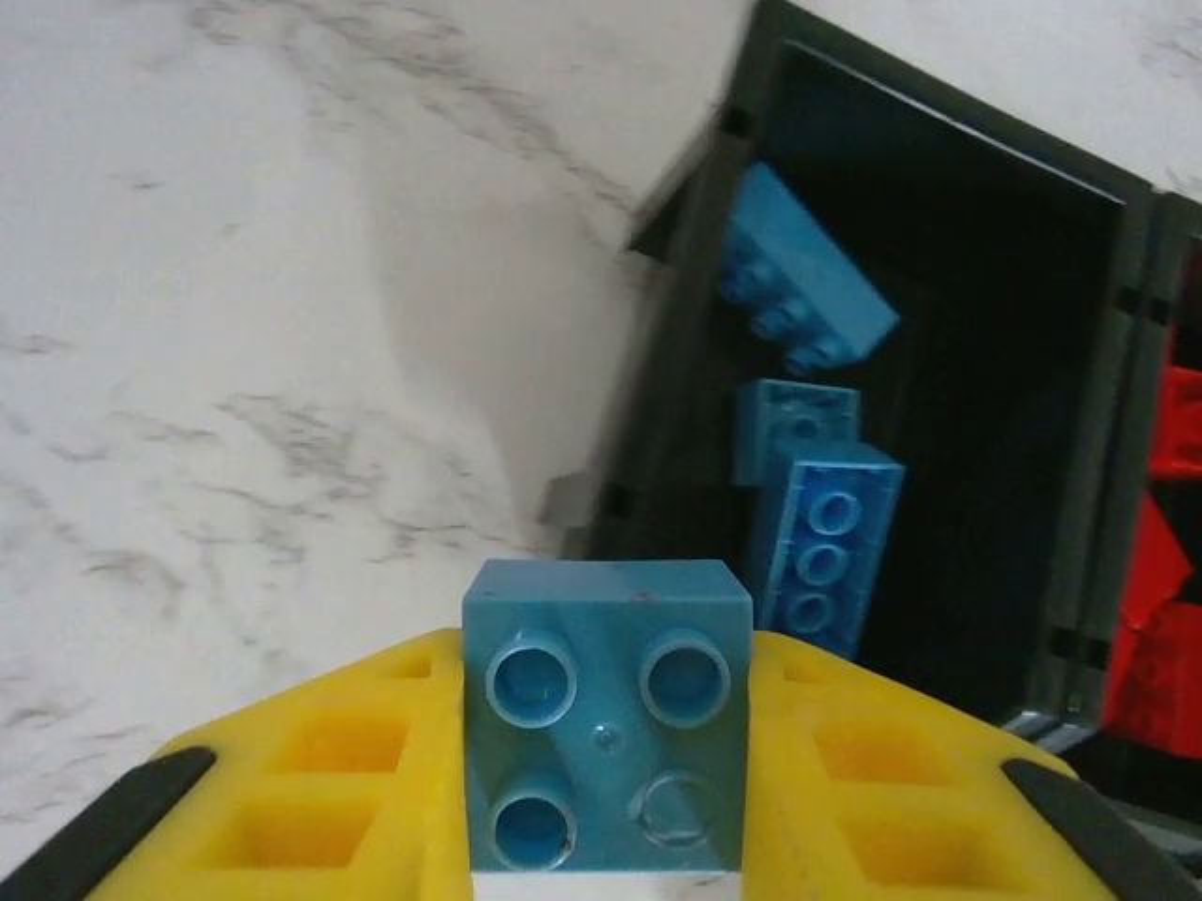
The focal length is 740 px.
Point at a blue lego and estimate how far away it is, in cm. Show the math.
Position in the image: (603, 667)
Endpoints: (464, 715), (746, 715)
Size in the image = 746 − 464 = 282 px
Actual size ≈ 2.7 cm
Depth = focal length × actual size / size in the image = 740 × 2.7 / 282 = 7.1 cm
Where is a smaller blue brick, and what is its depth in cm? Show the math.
Position in the image: (774, 412)
Endpoints: (737, 431), (857, 437)
Size in the image = √((857 − 737)² + (437 − 431)²) = 120 px
Actual size ≈ 3.6 cm
Depth = focal length × actual size / size in the image = 740 × 3.6 / 120 = 22.2 cm
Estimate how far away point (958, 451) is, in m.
0.217
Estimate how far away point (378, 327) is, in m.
0.219
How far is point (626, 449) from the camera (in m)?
0.152
